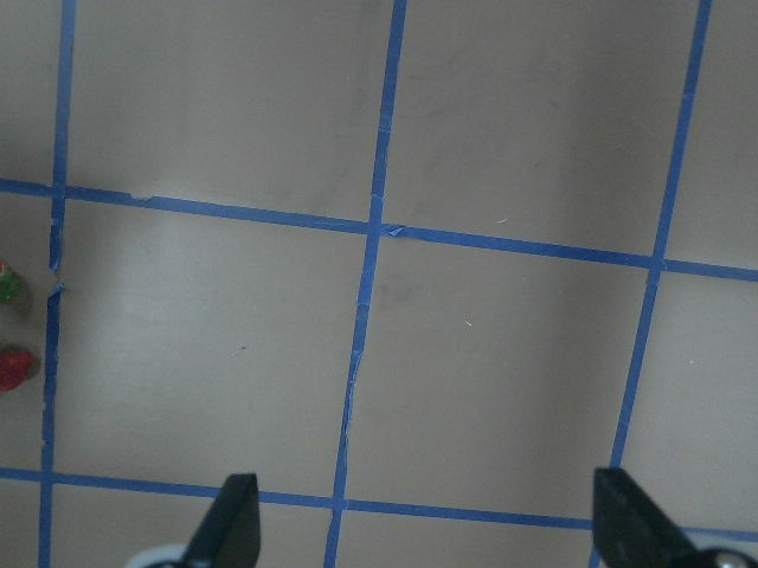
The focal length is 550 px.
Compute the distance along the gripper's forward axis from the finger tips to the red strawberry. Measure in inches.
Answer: 10.2 inches.
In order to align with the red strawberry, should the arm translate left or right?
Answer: Left.
